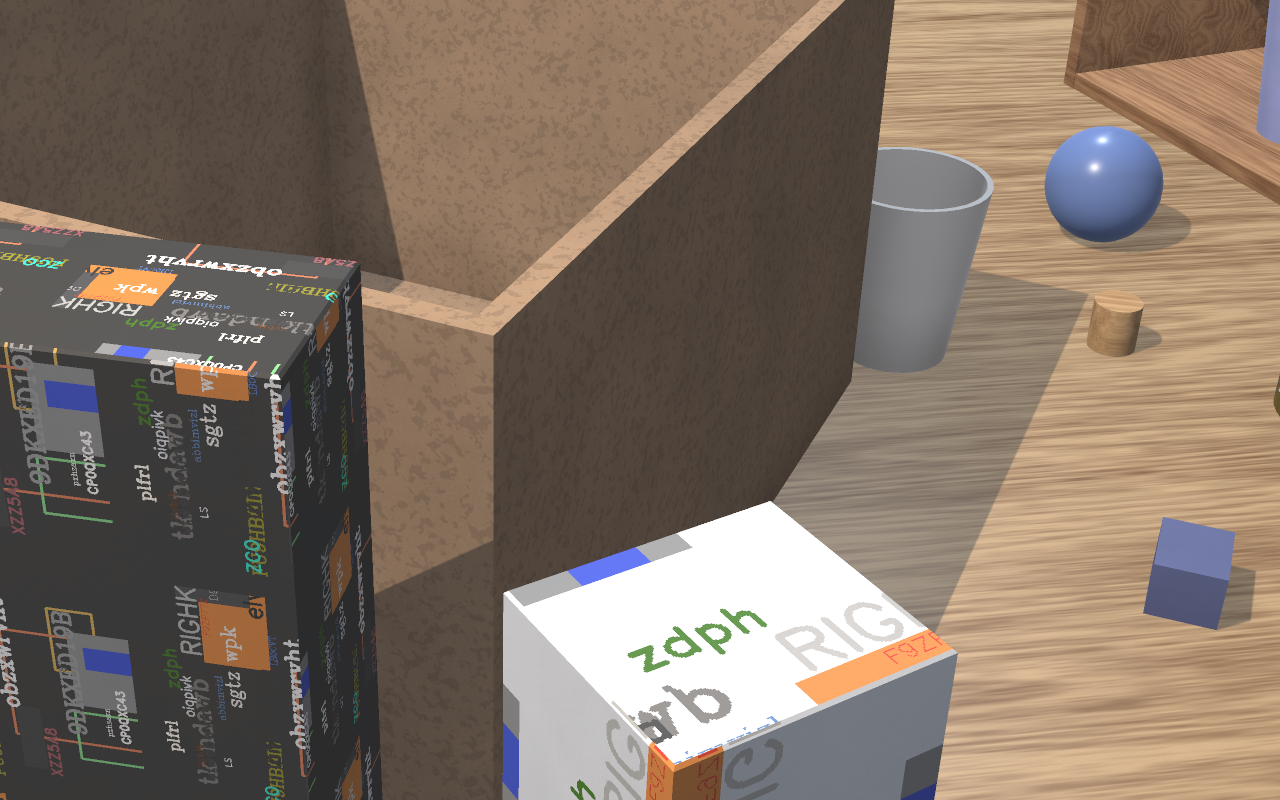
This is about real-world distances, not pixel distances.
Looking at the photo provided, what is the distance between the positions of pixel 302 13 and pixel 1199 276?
515 millimetres

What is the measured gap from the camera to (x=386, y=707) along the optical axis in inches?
22.14

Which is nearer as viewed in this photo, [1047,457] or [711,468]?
[711,468]

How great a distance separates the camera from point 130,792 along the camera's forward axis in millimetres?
465

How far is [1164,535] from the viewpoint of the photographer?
2.497 ft

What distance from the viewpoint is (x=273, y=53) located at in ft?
2.919

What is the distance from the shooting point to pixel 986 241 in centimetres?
106.2

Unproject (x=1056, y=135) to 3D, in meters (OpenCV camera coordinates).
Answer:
(0.276, -0.175, 1.209)

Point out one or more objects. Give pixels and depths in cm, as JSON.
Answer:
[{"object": "cup", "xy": [918, 256], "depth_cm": 88.0}, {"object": "ball", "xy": [1103, 184], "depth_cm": 102.4}]

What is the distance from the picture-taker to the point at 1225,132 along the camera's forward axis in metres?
1.196

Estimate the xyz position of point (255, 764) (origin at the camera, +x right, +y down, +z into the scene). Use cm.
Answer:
(-9.5, 9.0, 45.3)

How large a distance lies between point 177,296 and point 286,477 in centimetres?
5.3

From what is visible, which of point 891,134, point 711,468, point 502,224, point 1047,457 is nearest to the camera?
point 711,468

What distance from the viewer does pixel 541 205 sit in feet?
3.038

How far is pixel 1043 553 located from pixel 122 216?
1.409 ft

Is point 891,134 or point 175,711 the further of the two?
point 891,134

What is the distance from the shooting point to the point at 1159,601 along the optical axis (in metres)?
0.750

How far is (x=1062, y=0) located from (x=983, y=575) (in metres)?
0.812
